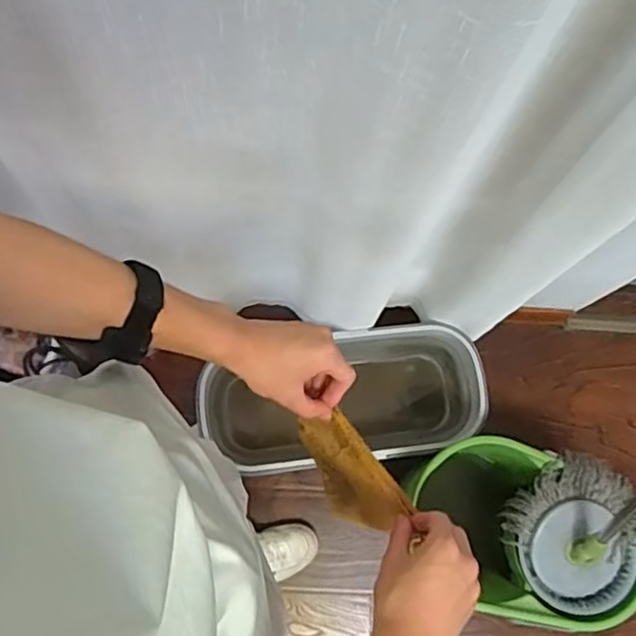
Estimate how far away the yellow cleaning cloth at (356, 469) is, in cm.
65.5
